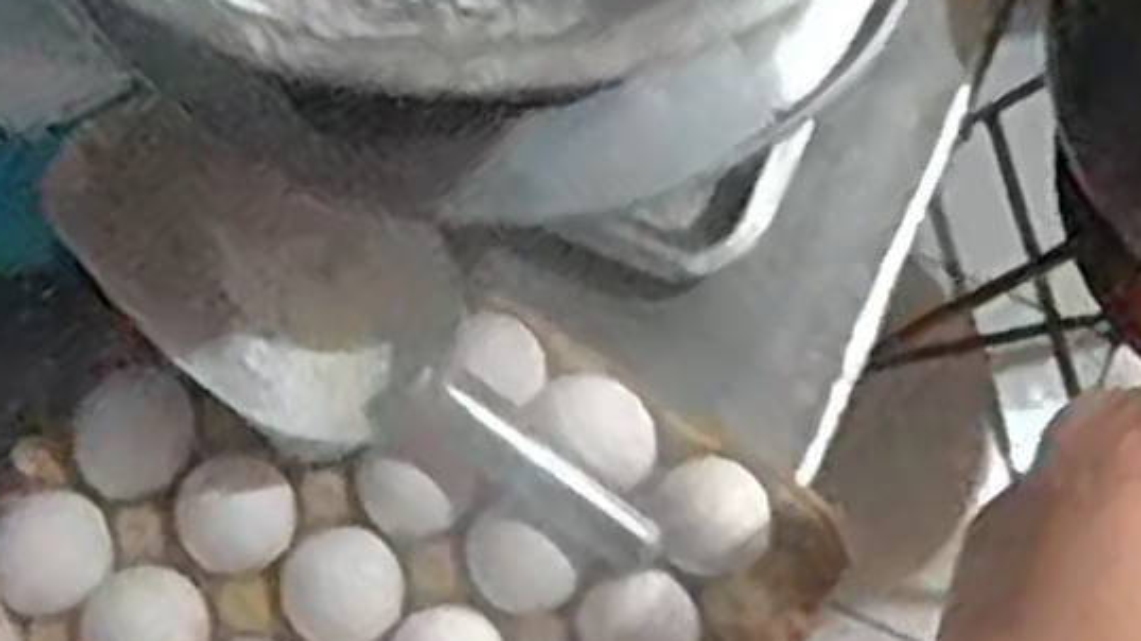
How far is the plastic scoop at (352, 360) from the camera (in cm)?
59.5
